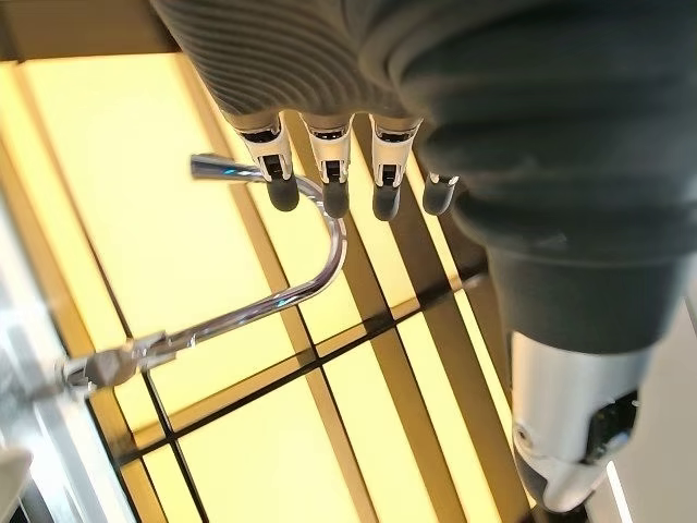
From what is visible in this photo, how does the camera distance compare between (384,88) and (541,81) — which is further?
(384,88)

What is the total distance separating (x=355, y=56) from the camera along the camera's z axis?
0.07 metres

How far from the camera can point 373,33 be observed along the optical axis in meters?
0.06

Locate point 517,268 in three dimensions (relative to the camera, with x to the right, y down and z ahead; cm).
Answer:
(2.9, -0.2, 5.9)

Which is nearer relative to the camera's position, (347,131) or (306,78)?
(306,78)

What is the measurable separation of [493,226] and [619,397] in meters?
0.04

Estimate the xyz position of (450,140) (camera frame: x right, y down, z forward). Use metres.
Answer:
(0.018, -0.026, 0.062)

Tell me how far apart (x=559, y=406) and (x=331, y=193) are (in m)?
0.14

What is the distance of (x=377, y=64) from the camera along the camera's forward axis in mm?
65

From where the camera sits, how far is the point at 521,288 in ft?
0.20

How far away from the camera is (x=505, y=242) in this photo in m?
0.06

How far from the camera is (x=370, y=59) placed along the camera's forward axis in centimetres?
6.5

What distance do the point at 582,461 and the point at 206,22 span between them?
126 mm

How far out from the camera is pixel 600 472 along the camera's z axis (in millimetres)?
76

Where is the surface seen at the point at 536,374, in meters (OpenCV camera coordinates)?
(0.037, 0.019, 0.069)

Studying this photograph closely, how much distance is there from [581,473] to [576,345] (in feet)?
0.13

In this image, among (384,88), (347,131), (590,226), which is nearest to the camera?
(590,226)

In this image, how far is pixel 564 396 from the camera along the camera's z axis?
0.07m

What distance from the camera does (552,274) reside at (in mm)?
54

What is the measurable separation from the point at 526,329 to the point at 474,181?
30mm

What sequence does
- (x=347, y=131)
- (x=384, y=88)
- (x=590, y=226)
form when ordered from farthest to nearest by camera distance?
(x=347, y=131)
(x=384, y=88)
(x=590, y=226)

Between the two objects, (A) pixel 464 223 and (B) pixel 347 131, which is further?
(B) pixel 347 131

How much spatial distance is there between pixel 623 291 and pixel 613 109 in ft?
0.09
